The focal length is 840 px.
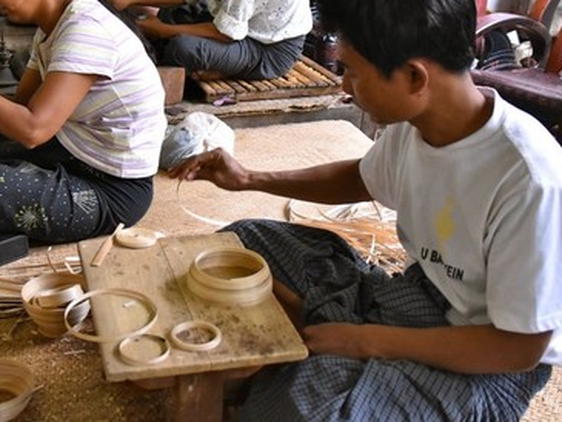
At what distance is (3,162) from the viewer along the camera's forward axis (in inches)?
119

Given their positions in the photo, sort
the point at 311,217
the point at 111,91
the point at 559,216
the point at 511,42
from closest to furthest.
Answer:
the point at 559,216 → the point at 111,91 → the point at 311,217 → the point at 511,42

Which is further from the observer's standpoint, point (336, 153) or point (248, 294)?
point (336, 153)

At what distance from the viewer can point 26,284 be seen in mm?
2461

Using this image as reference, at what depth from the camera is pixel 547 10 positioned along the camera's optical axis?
5.51 metres

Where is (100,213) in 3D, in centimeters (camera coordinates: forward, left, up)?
(296, 64, -1)

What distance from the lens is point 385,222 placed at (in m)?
3.38

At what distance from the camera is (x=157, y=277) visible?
2136mm

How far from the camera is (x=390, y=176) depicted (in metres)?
2.22

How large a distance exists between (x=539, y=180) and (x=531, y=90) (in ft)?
10.3

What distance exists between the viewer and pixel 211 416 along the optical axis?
196cm

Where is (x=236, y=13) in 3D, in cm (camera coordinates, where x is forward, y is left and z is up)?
(452, 24, 107)

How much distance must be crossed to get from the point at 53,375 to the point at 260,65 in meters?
2.77

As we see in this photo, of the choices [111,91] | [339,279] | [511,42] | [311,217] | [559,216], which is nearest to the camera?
[559,216]

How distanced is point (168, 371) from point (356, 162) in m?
0.88

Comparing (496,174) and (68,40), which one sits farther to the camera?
(68,40)

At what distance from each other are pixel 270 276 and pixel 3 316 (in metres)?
1.00

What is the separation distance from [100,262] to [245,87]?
8.47ft

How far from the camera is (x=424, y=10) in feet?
5.54

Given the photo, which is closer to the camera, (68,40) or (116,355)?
(116,355)

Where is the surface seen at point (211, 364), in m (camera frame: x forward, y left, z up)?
(1.81, 0.15, -0.33)

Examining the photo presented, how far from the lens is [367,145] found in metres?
4.26

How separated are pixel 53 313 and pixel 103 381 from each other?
9.8 inches
